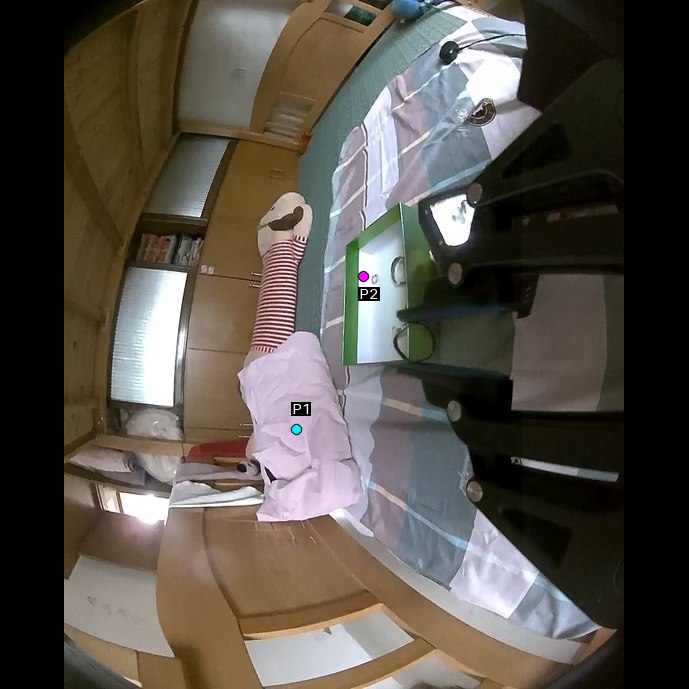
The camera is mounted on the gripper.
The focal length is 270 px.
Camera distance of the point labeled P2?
The depth is 23.2 in.
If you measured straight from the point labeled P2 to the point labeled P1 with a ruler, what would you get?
16.0 in
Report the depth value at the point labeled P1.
Looks like 25.1 in.
